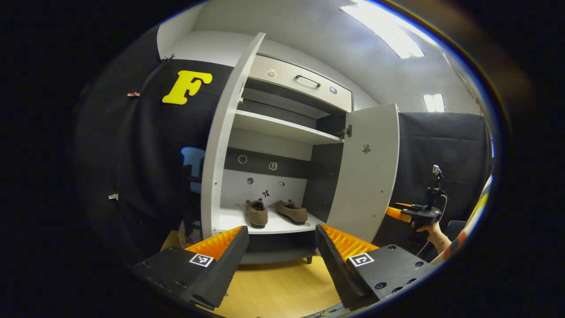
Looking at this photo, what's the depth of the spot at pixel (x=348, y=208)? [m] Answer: ~0.500 m
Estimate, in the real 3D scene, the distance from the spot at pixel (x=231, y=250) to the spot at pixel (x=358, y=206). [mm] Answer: ~505 mm
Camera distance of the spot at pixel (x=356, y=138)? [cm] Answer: ~52.8 cm
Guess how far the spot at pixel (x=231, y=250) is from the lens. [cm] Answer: ~8.8 cm
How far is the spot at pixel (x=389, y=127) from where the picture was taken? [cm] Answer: ~37.9 cm
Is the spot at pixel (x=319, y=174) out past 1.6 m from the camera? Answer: No
